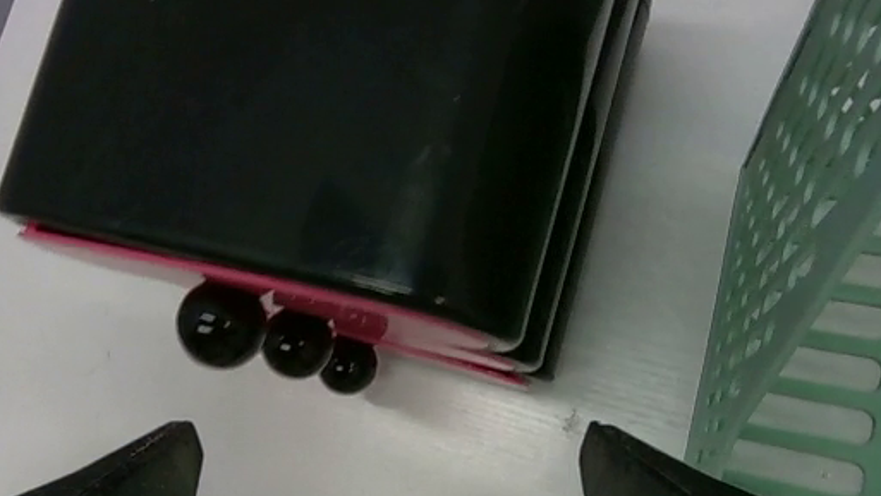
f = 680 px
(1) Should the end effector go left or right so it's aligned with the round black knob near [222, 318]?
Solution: left
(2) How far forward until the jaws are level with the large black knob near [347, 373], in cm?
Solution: 12.2
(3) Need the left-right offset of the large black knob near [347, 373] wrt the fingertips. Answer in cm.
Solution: 1.9 to the left
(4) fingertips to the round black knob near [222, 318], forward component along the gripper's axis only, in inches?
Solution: 2.7
